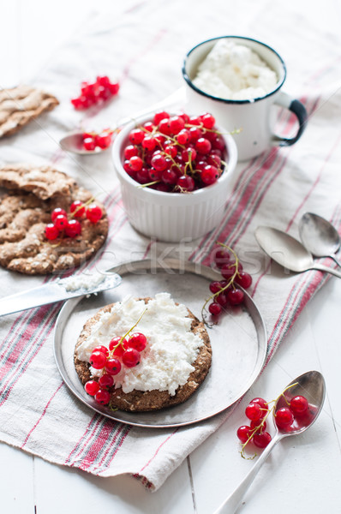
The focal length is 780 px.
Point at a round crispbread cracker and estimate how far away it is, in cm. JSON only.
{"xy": [150, 396], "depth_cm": 46.3}
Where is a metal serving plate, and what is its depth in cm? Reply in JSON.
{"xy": [224, 339], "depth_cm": 50.0}
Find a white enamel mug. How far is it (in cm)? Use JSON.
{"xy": [245, 110], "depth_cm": 57.7}
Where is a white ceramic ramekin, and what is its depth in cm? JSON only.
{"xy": [172, 205], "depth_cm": 52.7}
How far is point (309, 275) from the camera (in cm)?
53.6
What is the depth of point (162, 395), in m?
0.463
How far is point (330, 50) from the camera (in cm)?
71.3
